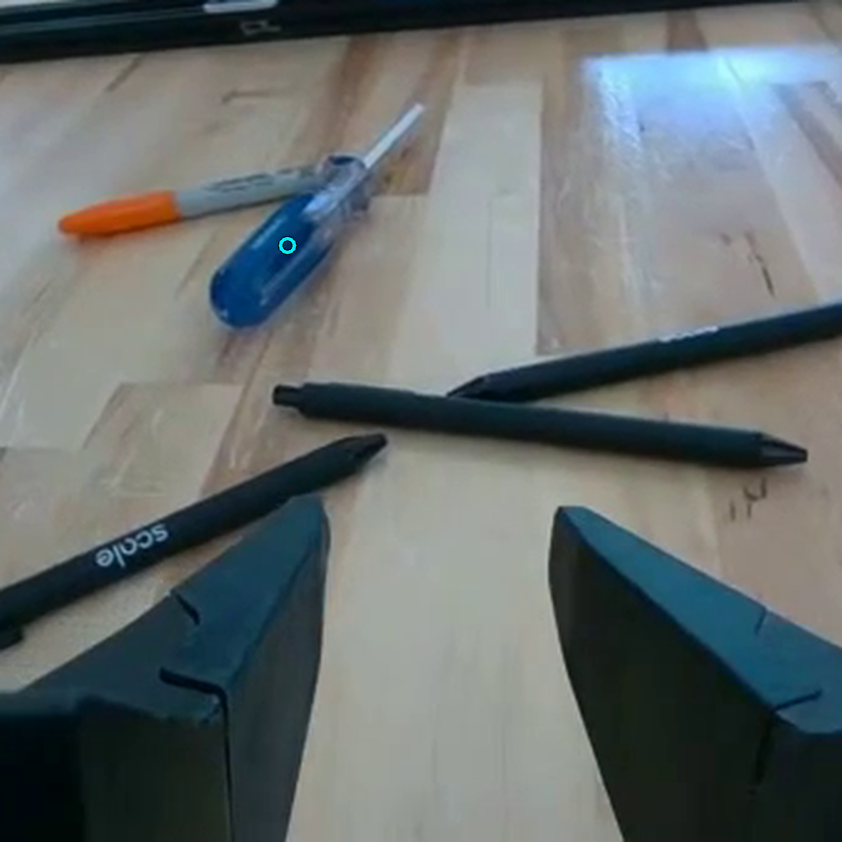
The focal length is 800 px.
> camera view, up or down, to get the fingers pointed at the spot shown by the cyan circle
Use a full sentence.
To line up on the spot shown by the cyan circle, the camera view shows the gripper should go up.
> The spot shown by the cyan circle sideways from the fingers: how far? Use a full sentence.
The side-to-side move that centers the gripper on the spot shown by the cyan circle is 4.0 centimetres to the left.
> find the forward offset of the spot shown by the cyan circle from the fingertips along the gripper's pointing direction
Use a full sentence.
Along where the gripper points, the separation between its tips and the spot shown by the cyan circle is 19.4 centimetres.
